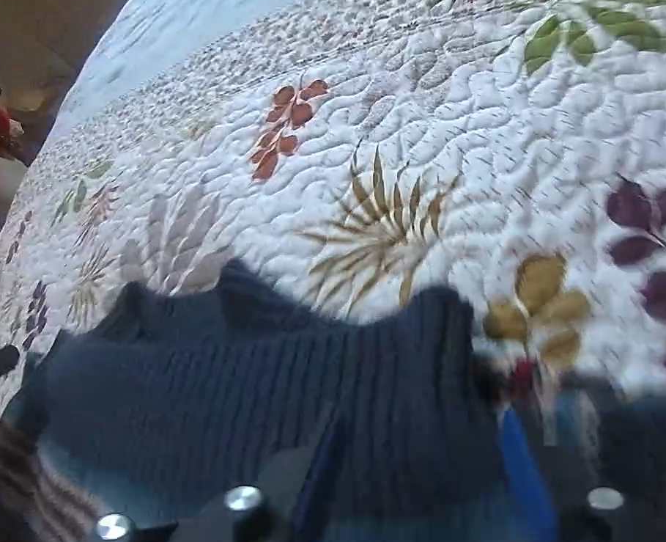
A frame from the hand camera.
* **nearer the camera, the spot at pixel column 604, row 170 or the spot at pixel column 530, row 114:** The spot at pixel column 604, row 170
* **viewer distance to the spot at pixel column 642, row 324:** 136 mm
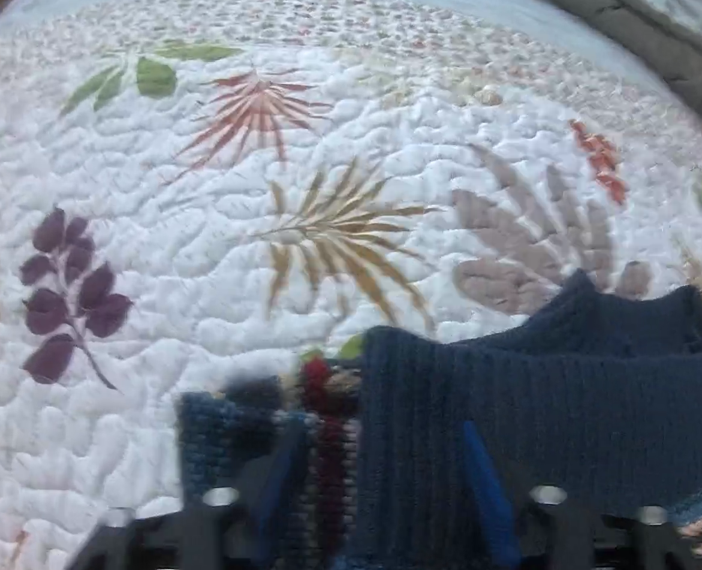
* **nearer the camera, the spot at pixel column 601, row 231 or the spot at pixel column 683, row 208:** The spot at pixel column 601, row 231
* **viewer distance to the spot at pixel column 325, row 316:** 157 mm
